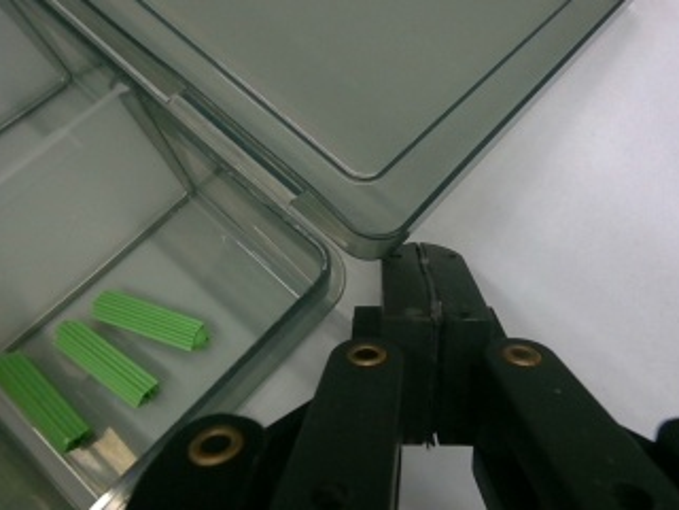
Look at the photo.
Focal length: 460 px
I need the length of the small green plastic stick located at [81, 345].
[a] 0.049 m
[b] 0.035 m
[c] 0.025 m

c

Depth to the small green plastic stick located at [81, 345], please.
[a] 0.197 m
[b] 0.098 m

b

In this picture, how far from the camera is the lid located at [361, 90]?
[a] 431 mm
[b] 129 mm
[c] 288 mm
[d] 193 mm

b

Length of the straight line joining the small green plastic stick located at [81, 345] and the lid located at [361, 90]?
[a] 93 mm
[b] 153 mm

a

